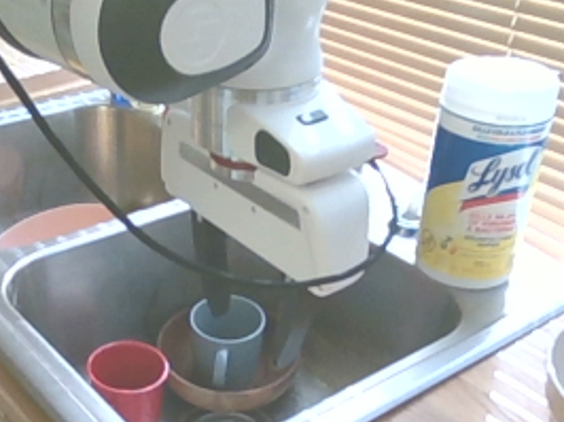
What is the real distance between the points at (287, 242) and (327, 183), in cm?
5.6
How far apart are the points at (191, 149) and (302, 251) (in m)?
0.133
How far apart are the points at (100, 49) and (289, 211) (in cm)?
17.0
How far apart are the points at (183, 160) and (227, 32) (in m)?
0.190
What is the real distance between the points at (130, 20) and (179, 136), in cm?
20.7
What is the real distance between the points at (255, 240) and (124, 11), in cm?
20.9
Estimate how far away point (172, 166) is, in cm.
64.7
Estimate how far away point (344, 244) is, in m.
0.526
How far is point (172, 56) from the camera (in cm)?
43.2
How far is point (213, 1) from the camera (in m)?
0.429
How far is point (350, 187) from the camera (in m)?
0.519
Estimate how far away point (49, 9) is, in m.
0.456
